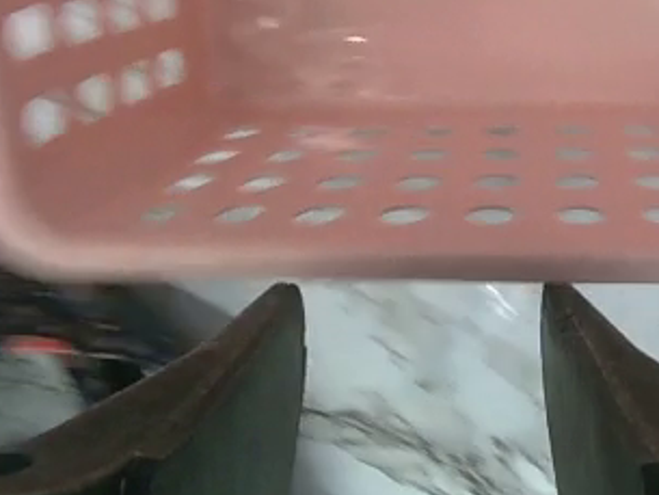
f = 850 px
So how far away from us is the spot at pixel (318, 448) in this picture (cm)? 25.6 centimeters
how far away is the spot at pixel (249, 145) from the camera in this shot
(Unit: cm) 19.0 centimeters
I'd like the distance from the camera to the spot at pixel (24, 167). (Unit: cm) 15.0 centimeters
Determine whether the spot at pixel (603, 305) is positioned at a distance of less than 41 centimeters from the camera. yes
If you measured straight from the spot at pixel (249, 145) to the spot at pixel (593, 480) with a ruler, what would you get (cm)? 11.8 centimeters
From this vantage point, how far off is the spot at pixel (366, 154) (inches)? 7.0 inches
